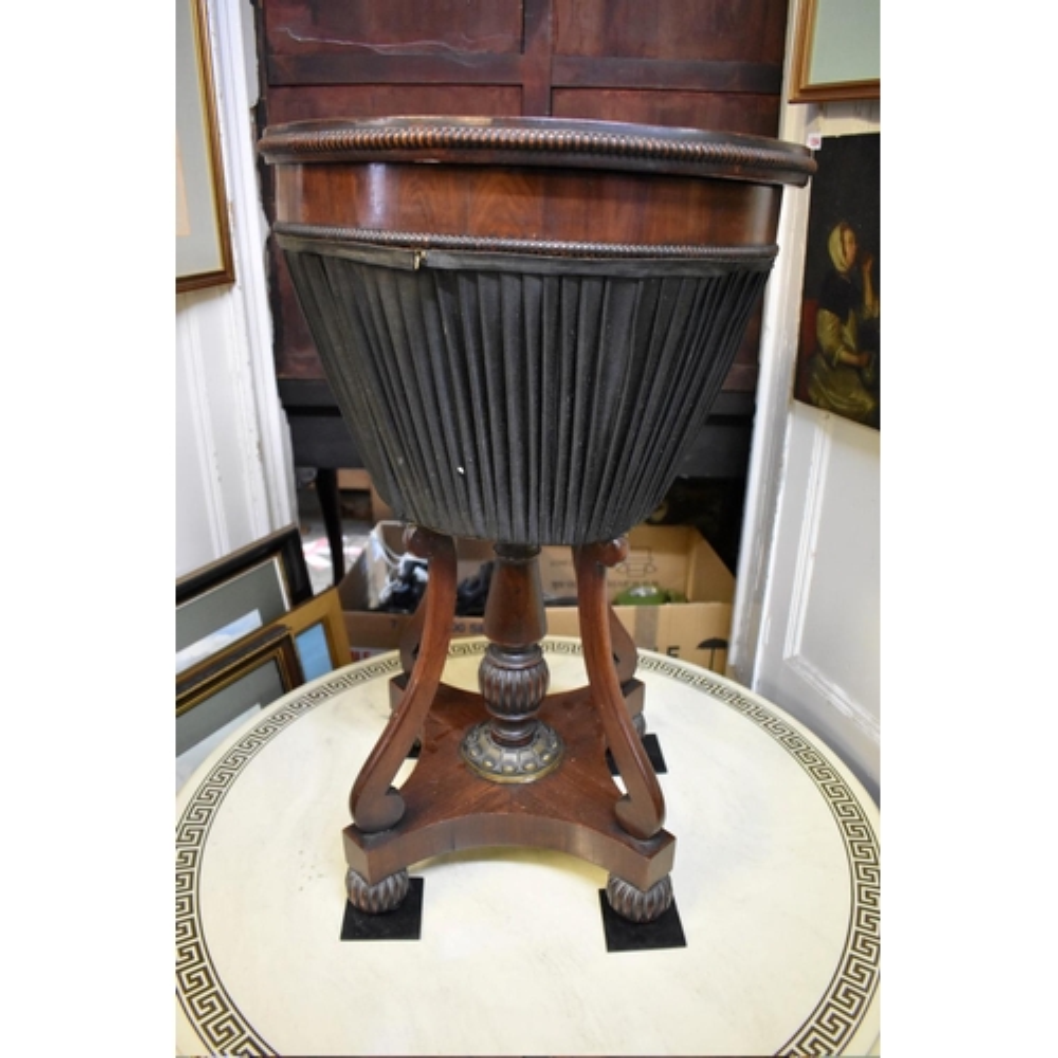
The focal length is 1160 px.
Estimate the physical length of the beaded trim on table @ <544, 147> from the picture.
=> 42.4 centimetres
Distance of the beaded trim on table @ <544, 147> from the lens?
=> 87.1 centimetres
